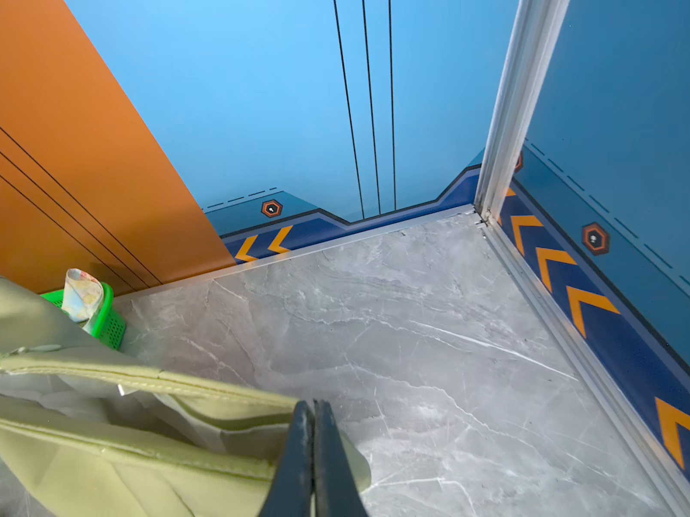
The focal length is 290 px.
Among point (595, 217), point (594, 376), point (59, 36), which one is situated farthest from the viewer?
point (594, 376)

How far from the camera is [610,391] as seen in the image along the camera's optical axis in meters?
0.469

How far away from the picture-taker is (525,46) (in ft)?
1.487

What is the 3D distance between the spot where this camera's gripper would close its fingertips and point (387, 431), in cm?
39.2

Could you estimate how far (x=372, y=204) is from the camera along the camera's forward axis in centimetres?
64.5

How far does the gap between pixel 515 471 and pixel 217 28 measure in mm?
660

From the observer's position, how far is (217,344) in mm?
550

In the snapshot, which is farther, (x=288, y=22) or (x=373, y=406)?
(x=373, y=406)

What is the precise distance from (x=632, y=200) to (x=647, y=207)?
0.018 m

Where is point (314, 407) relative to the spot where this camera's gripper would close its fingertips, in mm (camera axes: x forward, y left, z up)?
(-5, 0, 5)

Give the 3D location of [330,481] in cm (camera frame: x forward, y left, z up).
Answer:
(6.5, 0.4, -4.6)

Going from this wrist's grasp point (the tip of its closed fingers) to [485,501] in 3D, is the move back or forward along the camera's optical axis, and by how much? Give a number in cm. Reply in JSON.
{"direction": "forward", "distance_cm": 28.5}

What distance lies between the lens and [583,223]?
0.464m

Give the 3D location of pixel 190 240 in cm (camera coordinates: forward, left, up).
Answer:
(61.1, 34.6, 3.8)

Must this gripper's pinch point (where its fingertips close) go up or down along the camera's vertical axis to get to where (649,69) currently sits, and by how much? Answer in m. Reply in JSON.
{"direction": "up", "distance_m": 0.233}

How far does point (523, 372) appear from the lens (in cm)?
46.0

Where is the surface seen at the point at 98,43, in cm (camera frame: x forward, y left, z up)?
(34.4, 32.7, 26.6)

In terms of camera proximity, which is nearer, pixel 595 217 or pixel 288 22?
pixel 288 22

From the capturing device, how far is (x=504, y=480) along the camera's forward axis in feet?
1.282

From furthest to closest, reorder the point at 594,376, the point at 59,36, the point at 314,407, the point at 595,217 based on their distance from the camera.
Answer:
the point at 594,376
the point at 595,217
the point at 59,36
the point at 314,407

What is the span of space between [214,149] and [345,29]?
0.269 m

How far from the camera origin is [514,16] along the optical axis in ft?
1.454

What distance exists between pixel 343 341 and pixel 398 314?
109 mm

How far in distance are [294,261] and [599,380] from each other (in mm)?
541

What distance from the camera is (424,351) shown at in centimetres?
49.4

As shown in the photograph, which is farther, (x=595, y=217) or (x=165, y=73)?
(x=595, y=217)

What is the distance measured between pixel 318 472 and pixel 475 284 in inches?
21.28
